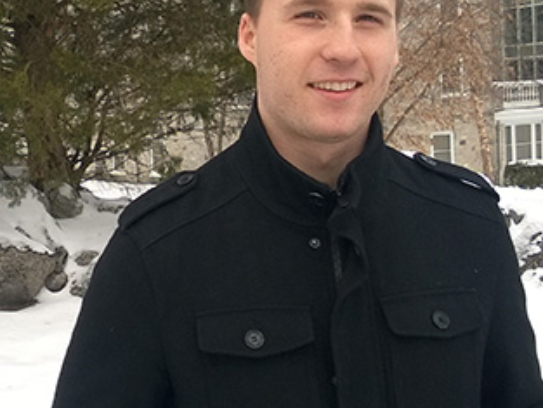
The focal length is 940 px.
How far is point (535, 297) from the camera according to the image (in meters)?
10.3

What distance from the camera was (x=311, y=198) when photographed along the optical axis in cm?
188

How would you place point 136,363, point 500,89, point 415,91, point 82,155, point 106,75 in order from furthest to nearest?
point 500,89 > point 415,91 > point 82,155 > point 106,75 > point 136,363

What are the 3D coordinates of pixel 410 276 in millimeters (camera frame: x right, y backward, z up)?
(271, -1916, -144)

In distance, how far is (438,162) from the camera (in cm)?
223

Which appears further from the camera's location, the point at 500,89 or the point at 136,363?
the point at 500,89

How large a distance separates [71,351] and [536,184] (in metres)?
25.9

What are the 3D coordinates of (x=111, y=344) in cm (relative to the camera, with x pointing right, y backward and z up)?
(-31, -180, -27)

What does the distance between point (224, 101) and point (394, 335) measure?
9303 millimetres

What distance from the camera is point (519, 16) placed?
40953 mm

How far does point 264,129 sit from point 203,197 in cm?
19

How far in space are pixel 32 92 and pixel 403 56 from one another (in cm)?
1442

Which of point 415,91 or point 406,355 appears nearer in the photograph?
point 406,355

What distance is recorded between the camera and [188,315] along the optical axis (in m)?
1.80

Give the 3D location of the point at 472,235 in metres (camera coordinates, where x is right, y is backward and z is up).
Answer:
(0.42, -2.07, -0.07)

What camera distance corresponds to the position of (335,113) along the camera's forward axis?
1.83 m

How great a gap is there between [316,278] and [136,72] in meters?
7.85

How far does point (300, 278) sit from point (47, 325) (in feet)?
24.4

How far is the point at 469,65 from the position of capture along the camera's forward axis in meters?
23.5

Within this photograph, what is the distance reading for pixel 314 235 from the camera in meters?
1.87

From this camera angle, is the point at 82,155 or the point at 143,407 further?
the point at 82,155

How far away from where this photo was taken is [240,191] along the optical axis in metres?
1.90

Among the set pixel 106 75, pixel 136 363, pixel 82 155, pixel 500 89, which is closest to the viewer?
pixel 136 363
